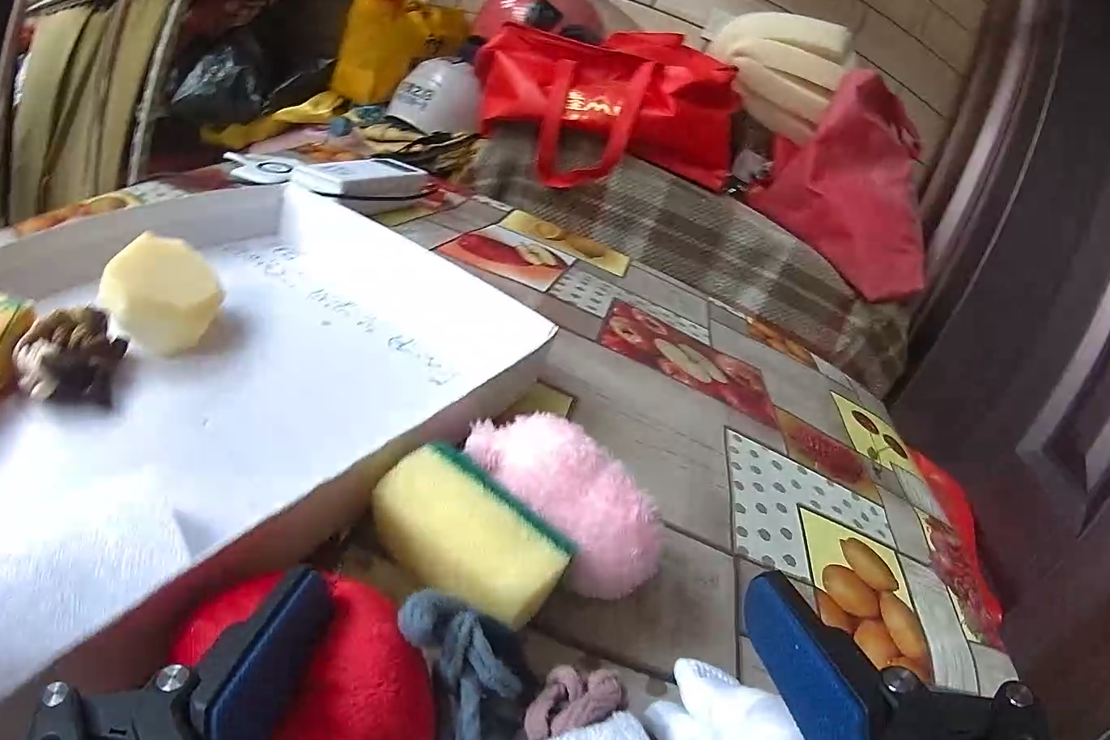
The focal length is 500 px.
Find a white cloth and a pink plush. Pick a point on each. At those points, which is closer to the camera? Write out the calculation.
White cloth: pixel (731, 733), depth: about 10.9 cm
Pink plush: pixel (542, 459), depth: about 15.5 cm
Depths: 10.9 < 15.5
Answer: white cloth
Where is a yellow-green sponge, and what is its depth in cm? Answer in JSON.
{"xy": [444, 517], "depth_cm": 14.0}
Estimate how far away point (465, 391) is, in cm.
18.5
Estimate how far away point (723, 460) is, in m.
0.30
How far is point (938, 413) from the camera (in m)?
0.63
